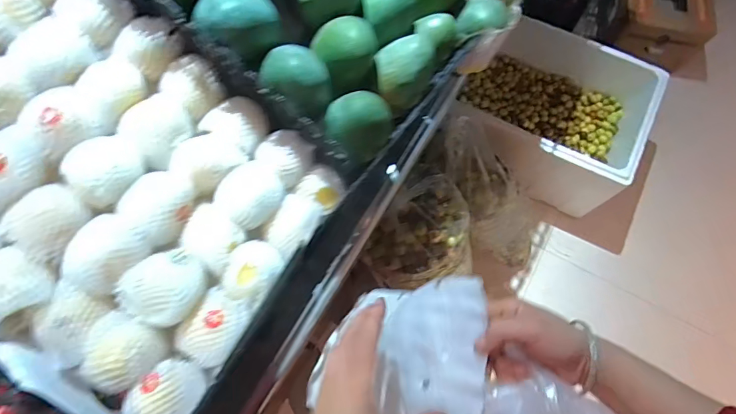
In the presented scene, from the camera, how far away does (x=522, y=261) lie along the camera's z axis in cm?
134.9

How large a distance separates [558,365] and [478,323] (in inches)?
2.90

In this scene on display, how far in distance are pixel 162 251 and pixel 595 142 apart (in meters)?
1.326

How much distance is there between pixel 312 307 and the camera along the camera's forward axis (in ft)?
1.923

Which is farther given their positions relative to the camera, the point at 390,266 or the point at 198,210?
the point at 390,266

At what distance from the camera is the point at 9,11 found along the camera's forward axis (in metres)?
0.432

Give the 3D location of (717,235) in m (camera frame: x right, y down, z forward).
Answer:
(1.590, 0.129, 1.877)

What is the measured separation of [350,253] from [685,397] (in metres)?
0.407

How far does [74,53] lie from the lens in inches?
18.00

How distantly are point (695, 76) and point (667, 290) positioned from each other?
86.6 cm

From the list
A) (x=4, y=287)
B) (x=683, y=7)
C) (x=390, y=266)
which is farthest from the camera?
(x=683, y=7)

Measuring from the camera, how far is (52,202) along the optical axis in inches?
17.36

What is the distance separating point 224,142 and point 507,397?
43.5cm

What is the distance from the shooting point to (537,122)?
1.332m

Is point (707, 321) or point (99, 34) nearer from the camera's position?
point (99, 34)

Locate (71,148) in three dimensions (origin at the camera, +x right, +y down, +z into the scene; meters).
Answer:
(-0.330, -0.066, 0.459)

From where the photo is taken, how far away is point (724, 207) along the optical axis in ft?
6.138

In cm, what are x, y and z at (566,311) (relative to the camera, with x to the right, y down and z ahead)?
(62.2, 32.9, 129.1)

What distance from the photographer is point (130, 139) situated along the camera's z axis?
48.5cm

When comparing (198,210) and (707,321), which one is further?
(707,321)

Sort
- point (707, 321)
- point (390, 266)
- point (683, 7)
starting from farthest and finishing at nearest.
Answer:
point (683, 7)
point (707, 321)
point (390, 266)

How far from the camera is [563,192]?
1.326 meters

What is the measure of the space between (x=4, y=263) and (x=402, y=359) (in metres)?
0.415
